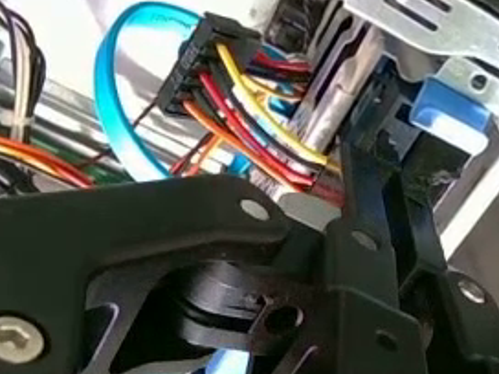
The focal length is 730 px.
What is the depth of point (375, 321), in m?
0.095
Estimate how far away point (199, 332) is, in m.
0.109
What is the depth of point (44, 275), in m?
0.079
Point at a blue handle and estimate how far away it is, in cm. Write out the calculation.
Pixel: (443, 132)
Edges: (415, 96), (486, 134)
Size in pixels = √((486 - 415)² + (134 - 96)²) = 81 px
Actual size ≈ 1.7 cm
Distance from the camera = focal length × actual size / size in pixels = 730 × 1.7 / 81 = 15.3 cm
